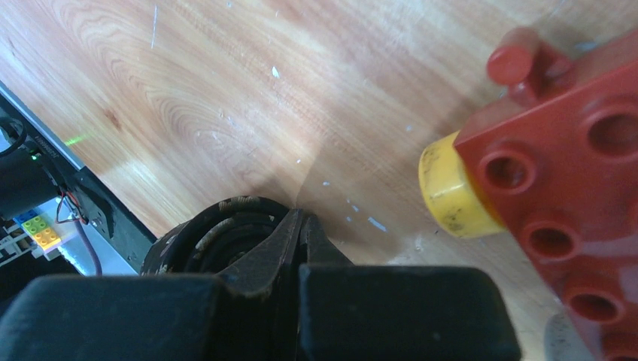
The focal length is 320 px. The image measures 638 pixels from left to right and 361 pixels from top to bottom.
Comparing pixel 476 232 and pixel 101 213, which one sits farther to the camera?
pixel 101 213

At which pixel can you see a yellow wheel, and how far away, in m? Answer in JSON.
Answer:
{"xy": [451, 187], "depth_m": 0.073}

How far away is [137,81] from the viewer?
0.178m

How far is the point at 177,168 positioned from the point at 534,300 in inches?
7.62

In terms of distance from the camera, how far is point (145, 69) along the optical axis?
16.7 centimetres

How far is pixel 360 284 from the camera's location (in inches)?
1.29

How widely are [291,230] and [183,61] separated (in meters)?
0.093

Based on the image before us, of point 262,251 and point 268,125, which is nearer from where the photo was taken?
point 262,251

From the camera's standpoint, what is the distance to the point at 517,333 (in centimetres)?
11.6

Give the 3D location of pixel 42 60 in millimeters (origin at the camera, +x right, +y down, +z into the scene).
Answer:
(-206, -89, 241)

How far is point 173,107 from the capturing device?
0.561 feet

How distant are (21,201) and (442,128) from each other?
0.418 m

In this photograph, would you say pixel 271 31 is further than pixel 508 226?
Yes

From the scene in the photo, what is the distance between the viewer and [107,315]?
0.031m

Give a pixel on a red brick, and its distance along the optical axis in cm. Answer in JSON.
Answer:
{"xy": [579, 187], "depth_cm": 5.5}

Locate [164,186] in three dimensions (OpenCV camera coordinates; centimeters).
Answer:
(-10.9, 0.6, 23.1)

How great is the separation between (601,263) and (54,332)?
8.3 cm

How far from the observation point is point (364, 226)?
13.4 centimetres

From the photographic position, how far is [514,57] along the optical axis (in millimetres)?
52
